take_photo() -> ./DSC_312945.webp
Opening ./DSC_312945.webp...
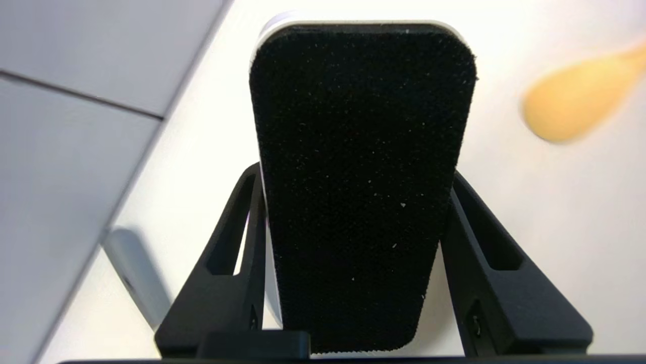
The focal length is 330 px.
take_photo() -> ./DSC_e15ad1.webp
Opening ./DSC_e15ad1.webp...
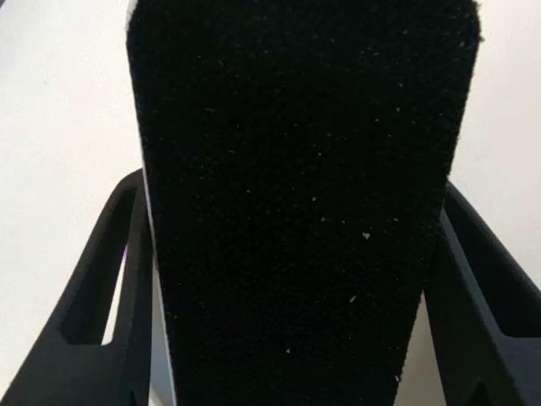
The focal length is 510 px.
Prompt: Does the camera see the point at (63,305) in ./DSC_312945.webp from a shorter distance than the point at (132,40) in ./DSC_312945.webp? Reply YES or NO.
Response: NO.

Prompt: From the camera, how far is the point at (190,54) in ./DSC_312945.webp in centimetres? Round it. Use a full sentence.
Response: The distance between the lens and the point at (190,54) in ./DSC_312945.webp is 25 centimetres.

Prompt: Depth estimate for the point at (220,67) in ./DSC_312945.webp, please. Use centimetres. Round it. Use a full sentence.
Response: Measured from the camera, the point at (220,67) in ./DSC_312945.webp is 27 centimetres away.

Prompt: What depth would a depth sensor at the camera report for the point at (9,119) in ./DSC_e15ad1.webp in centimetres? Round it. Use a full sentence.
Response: The point at (9,119) in ./DSC_e15ad1.webp is at a depth of 24 centimetres.

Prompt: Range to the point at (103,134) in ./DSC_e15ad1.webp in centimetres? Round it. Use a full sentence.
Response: The point at (103,134) in ./DSC_e15ad1.webp has a depth from the camera of 24 centimetres.

